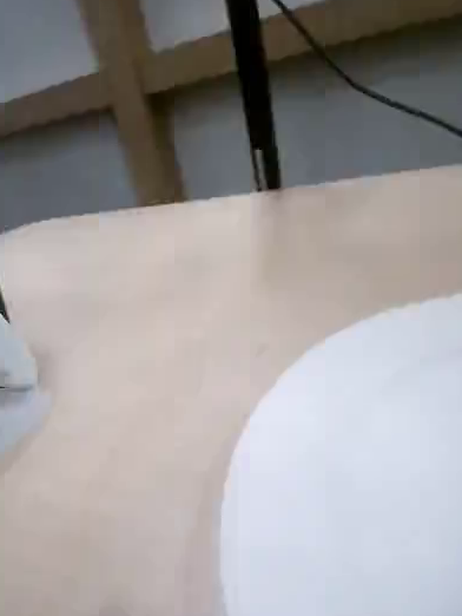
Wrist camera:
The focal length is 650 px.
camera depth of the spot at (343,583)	12.0 centimeters
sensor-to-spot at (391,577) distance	11.8 centimeters
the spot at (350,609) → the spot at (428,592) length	1.6 centimeters
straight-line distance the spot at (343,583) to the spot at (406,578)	1.3 centimeters
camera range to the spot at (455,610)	10.6 centimeters
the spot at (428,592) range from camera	11.2 centimeters
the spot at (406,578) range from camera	11.7 centimeters
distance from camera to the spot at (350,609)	11.4 centimeters
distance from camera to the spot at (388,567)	12.1 centimeters
